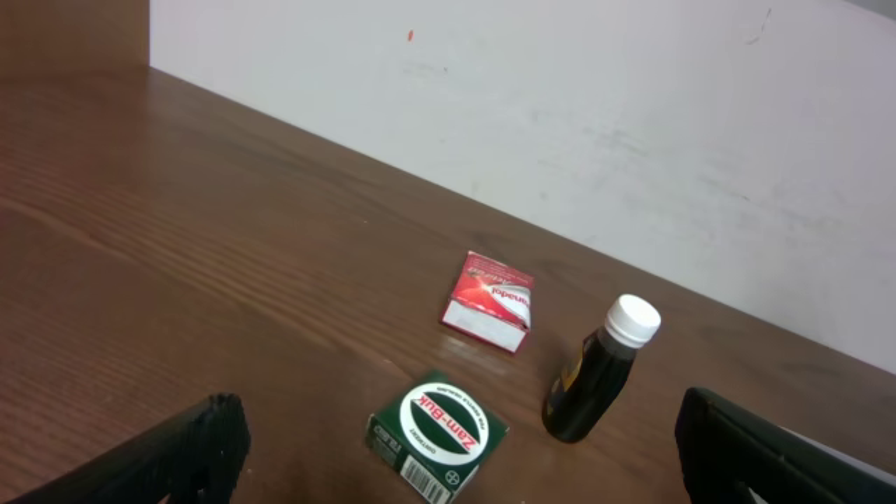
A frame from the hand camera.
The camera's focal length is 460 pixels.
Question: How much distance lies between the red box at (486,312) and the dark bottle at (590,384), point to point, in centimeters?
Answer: 10.1 cm

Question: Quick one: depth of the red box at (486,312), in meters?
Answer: 0.366 m

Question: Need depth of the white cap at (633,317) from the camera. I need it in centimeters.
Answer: 27.6 cm

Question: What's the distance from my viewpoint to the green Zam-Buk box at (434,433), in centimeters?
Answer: 25.7 cm

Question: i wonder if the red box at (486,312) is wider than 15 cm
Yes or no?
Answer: no

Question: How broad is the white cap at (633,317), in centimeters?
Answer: 2.9 cm

